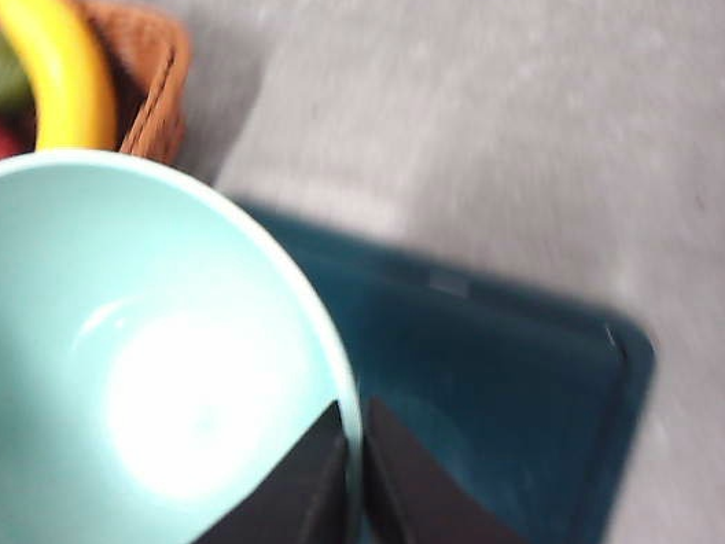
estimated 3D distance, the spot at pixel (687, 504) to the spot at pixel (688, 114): 0.206 metres.
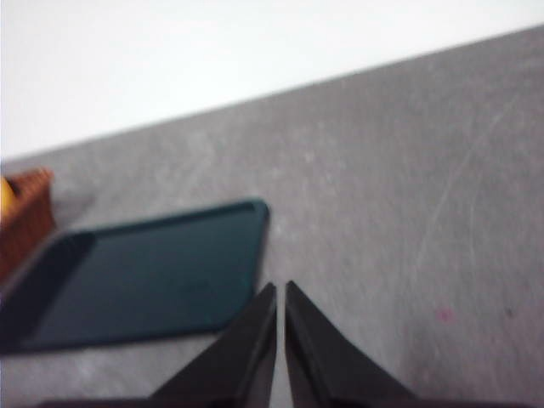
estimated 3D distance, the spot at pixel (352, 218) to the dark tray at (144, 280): 0.198 metres.
